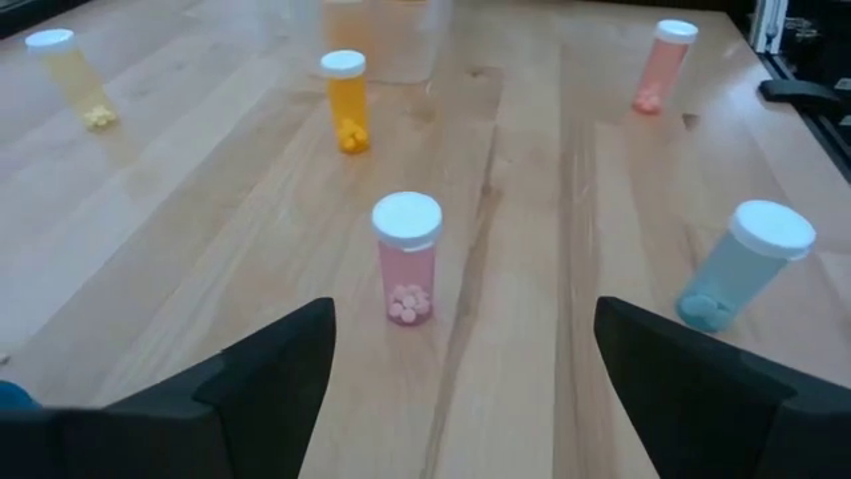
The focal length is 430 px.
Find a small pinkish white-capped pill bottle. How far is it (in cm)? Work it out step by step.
Pixel: (406, 212)
Endpoints: (379, 258), (434, 258)
Size in pixels = 434 - 379 = 55 px
True size ~ 2.2 cm
Depth = focal length * true size / size in pixels = 430 * 2.2 / 55 = 17.2 cm
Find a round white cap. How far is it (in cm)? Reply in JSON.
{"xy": [769, 228], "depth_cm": 16.1}
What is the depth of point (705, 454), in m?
0.071
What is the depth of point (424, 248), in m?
0.162
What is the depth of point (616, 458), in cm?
16.1
